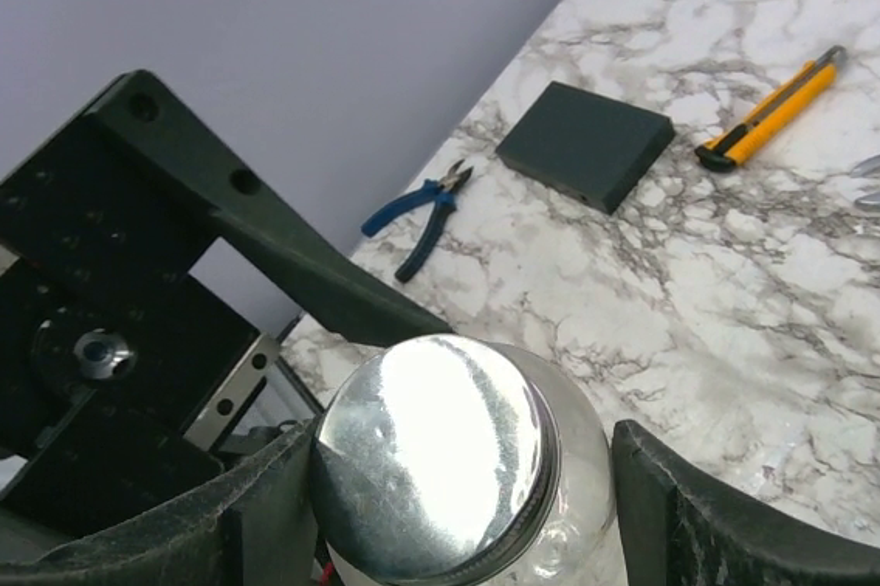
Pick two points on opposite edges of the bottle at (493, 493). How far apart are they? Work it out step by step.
Actual span: about 6.4 cm
Edges: (316, 516), (611, 478)
Apparent span = sqrt((611 - 316)^2 + (516 - 478)^2) = 297 px
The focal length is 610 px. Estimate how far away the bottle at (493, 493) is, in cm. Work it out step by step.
Distance from the camera = focal length * actual span / apparent span = 610 * 6.4 / 297 = 13.1 cm
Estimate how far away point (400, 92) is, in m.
0.71
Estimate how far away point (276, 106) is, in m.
0.64
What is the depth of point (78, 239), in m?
0.17
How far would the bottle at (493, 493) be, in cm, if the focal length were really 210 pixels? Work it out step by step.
Distance from the camera = focal length * actual span / apparent span = 210 * 6.4 / 297 = 4.5 cm
